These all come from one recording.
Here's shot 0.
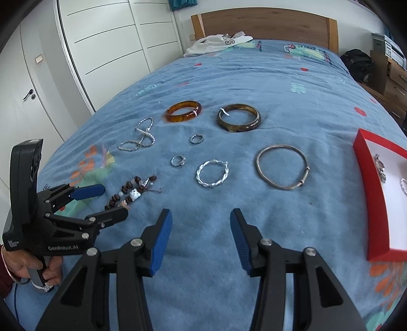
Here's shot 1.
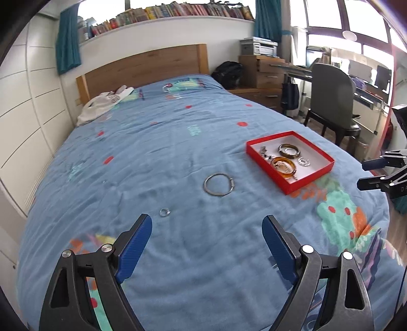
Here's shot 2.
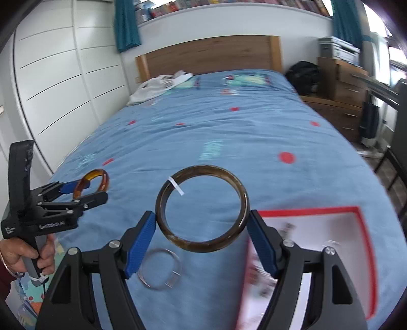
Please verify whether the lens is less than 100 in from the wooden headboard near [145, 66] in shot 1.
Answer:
Yep
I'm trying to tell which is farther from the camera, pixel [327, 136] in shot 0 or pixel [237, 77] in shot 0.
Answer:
Pixel [237, 77] in shot 0
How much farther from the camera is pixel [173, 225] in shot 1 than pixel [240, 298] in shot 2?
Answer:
6.0 in
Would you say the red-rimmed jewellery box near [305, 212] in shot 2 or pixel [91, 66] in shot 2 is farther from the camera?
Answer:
Pixel [91, 66] in shot 2
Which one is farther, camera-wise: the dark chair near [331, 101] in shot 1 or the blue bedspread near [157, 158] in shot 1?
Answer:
The dark chair
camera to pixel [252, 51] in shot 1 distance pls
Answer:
54.1 in
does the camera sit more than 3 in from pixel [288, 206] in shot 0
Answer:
Yep
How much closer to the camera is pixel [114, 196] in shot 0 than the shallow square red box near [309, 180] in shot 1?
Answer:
5.3 in
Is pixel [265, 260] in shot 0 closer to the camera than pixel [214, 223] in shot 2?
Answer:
Yep
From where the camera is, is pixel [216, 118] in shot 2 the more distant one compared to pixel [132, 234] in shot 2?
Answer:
Yep
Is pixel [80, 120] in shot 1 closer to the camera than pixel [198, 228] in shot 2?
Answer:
Nope
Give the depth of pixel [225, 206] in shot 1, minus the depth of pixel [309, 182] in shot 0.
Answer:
6.9 in
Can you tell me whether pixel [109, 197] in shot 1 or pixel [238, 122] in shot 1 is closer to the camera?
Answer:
Pixel [109, 197] in shot 1
